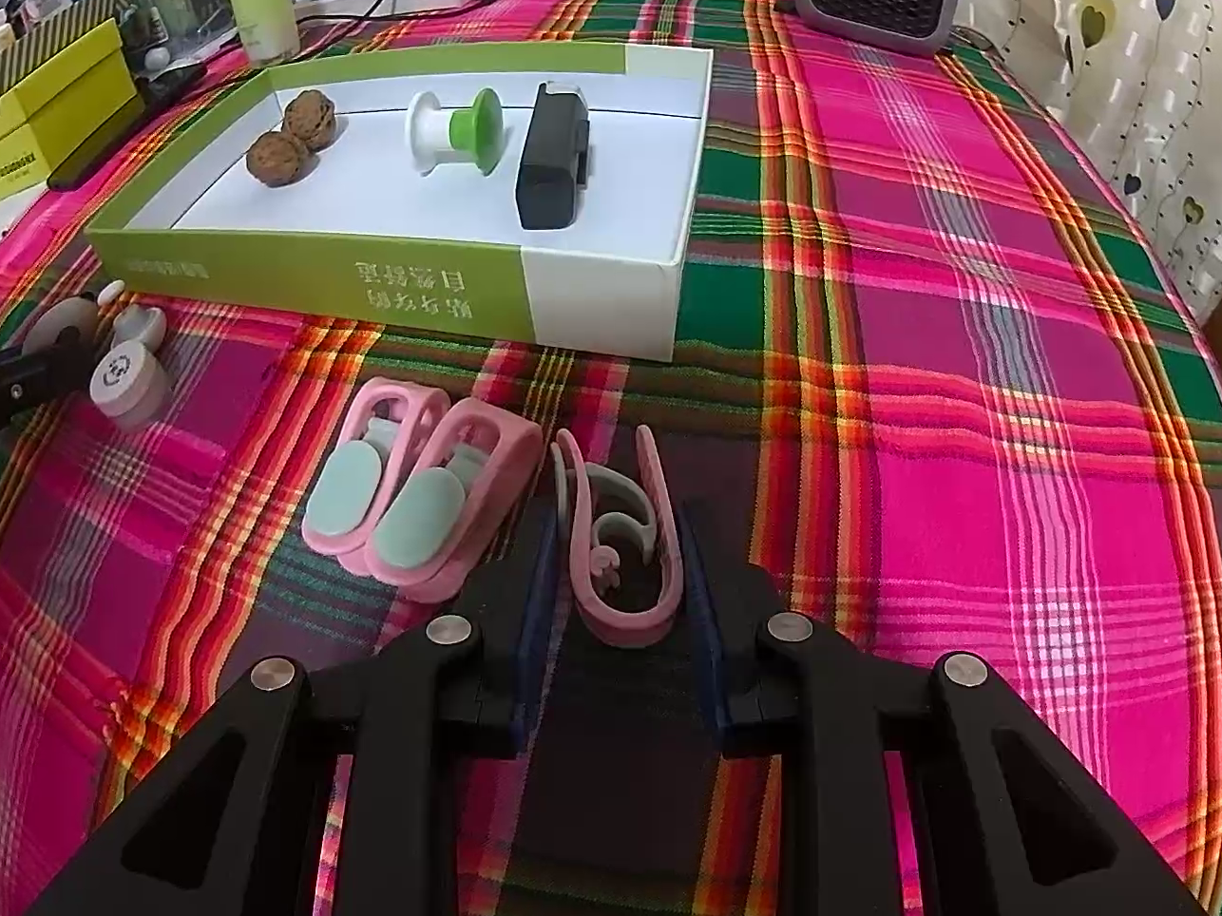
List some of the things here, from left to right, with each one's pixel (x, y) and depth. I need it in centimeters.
white round cap: [128, 373], 13.8 cm
white green cardboard box: [364, 236], 14.0 cm
green white spool: [435, 135], 20.3 cm
black plastic object: [552, 171], 17.6 cm

